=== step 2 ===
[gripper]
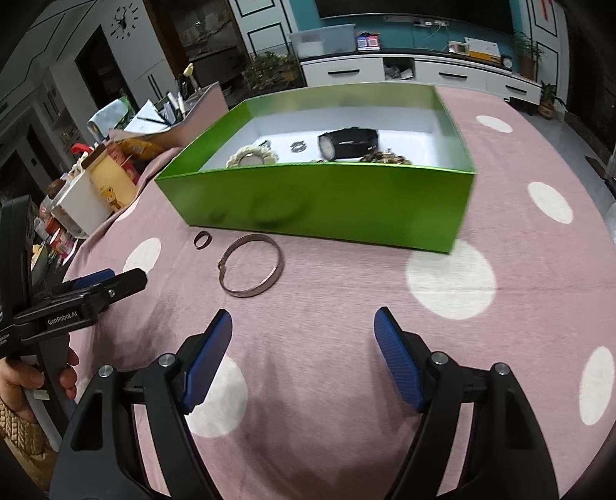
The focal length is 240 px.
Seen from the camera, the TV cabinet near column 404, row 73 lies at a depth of 1.283 metres.
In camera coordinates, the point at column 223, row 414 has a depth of 0.124 metres.
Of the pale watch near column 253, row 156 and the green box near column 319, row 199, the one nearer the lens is the green box.
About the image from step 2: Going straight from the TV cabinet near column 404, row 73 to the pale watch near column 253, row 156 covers 1.779 metres.
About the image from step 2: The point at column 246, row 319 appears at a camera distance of 0.167 metres.
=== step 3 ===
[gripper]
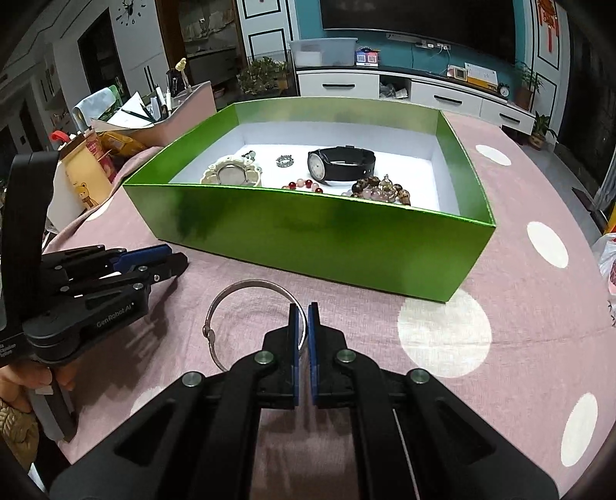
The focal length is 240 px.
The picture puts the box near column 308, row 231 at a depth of 0.131 metres.
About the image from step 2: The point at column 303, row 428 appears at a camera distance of 0.111 metres.
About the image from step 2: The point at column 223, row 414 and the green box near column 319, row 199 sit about 0.163 metres from each other.
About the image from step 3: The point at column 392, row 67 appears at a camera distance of 1.343 metres.
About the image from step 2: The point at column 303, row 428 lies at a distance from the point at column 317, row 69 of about 1.908 metres.
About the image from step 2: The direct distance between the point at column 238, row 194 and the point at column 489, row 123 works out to 0.408 metres.
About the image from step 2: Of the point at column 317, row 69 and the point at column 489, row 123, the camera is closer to the point at column 489, row 123.
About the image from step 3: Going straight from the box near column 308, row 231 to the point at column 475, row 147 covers 0.363 metres.
